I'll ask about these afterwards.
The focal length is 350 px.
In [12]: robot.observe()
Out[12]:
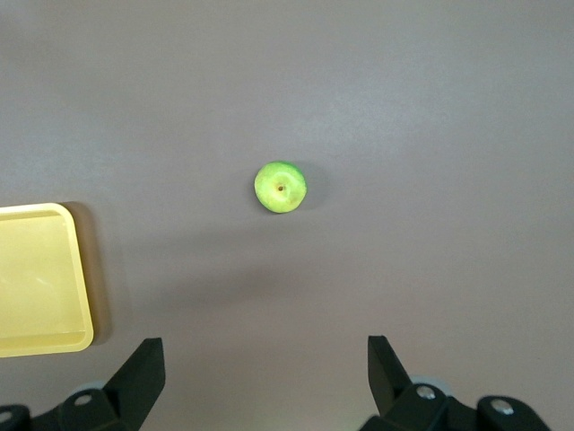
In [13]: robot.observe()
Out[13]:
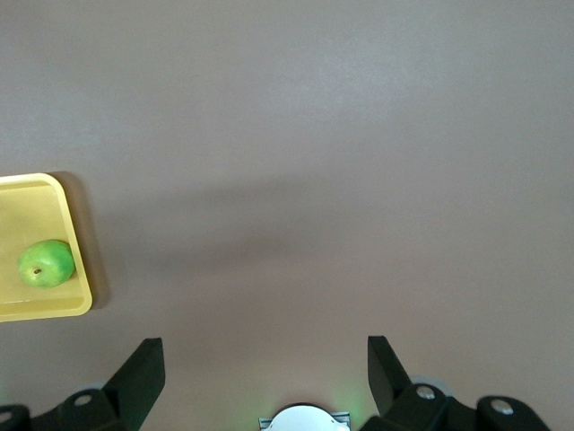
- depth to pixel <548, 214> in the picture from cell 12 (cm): 57
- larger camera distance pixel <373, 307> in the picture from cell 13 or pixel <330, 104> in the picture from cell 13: pixel <373, 307> in the picture from cell 13
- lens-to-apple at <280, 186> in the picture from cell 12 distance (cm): 53
